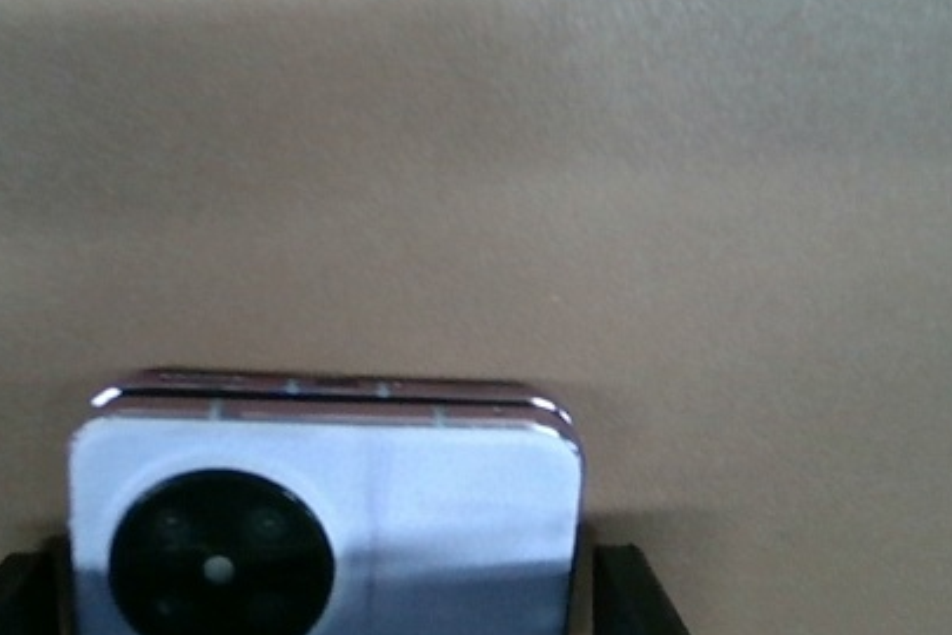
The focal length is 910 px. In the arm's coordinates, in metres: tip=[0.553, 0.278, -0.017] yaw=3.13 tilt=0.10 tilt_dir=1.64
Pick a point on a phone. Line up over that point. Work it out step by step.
Phone: at (325, 563)
Going straight down, the gripper lands at: (326, 563)
Error right in the picture ≈ 0.002 m
Error up in the picture ≈ 0.020 m
Picture right, in the arm's axes = (cos(yaw), sin(yaw)) = (cos(3.13), sin(3.13)) = (-1.000, 0.012)
Picture up, in the arm's axes = (-sin(yaw), cos(yaw)) = (-0.012, -1.000)
Move = error right * picture right + error up * picture up = 0.002 * (-1.000, 0.012) + 0.020 * (-0.012, -1.000) = (-0.002, -0.020) m
Goal = tip + move = (0.553, 0.278) + (-0.002, -0.020) = (0.551, 0.258) m
Distance to move = sqrt((-0.002)^2 + (-0.020)^2) = 0.02010 m
Lined up before moving (within 0.02 m)? 0.02010 >= 0.02, so no
